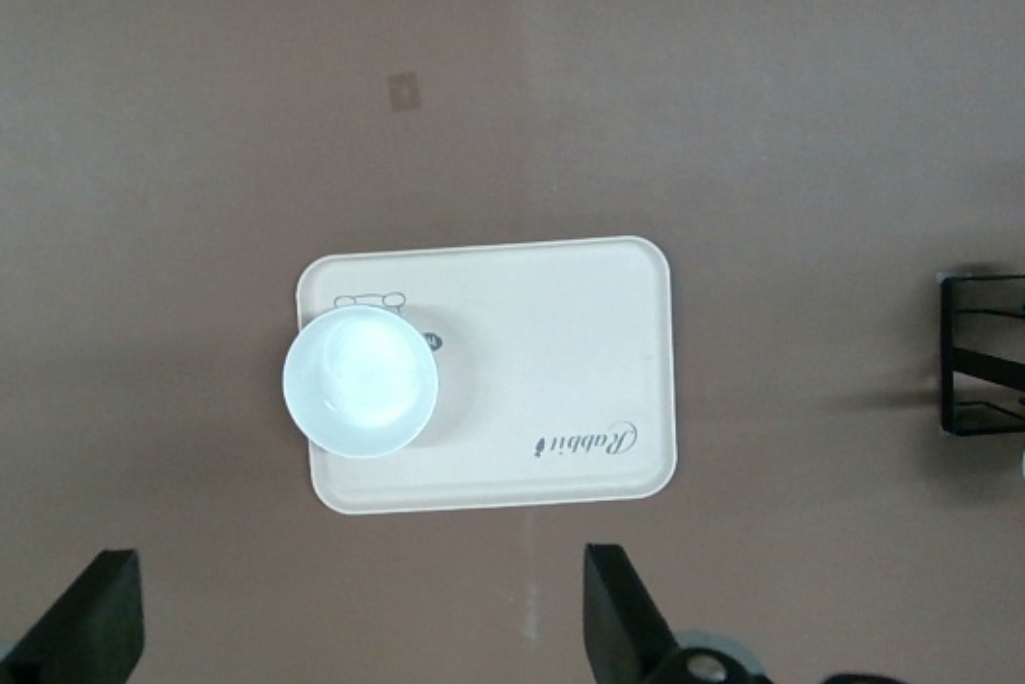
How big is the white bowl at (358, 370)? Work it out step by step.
Physical size ≈ 11.8 cm
Edge pixels: (284, 381), (437, 381)
Apparent size = 437 − 284 = 153 px
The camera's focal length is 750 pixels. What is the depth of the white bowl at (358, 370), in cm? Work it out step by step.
Distance from the camera = focal length × physical size / apparent size = 750 × 11.8 / 153 = 57.8 cm
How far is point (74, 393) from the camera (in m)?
0.639
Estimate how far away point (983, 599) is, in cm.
63.1
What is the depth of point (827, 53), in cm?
59.6
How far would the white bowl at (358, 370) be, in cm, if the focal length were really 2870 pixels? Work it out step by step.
Distance from the camera = focal length × physical size / apparent size = 2870 × 11.8 / 153 = 221.3 cm
